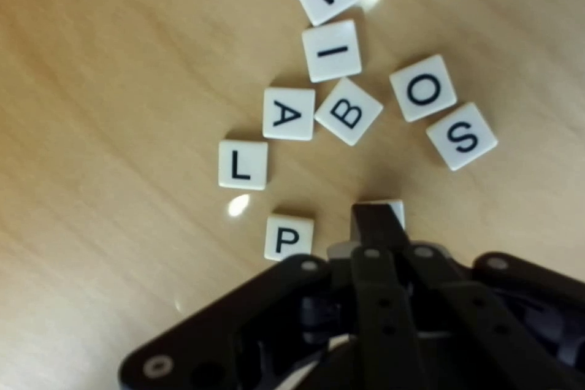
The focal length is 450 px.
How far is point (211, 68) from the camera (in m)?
0.169
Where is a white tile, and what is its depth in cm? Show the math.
Position in the image: (460, 135)
Endpoints: (438, 151), (485, 122)
Span in pixels = sqrt((485 - 438)**2 + (151 - 122)**2) = 55 px
Physical span ~ 1.9 cm
Distance = focal length * physical span / span in pixels = 450 * 1.9 / 55 = 15.5 cm
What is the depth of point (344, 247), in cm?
15.8
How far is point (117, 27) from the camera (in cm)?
16.9
